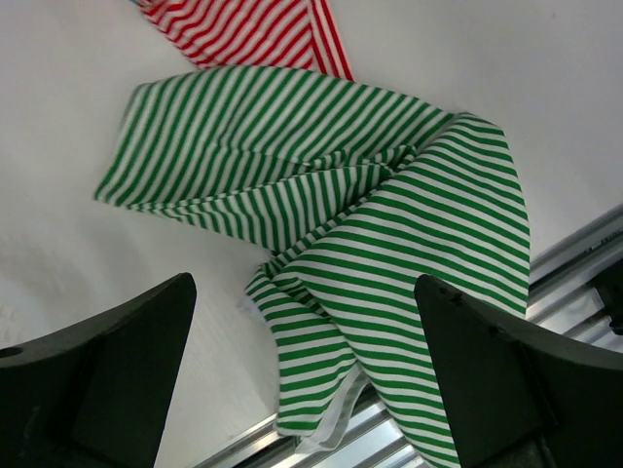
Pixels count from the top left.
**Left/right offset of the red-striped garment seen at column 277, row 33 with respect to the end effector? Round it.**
left: 3 centimeters

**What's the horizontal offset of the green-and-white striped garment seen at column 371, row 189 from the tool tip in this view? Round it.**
right: 5 centimeters

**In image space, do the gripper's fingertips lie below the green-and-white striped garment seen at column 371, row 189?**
yes

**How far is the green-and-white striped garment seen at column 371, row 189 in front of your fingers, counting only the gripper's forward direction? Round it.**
approximately 14 centimeters

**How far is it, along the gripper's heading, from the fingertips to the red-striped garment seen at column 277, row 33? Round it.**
approximately 23 centimeters

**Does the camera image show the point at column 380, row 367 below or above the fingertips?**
below

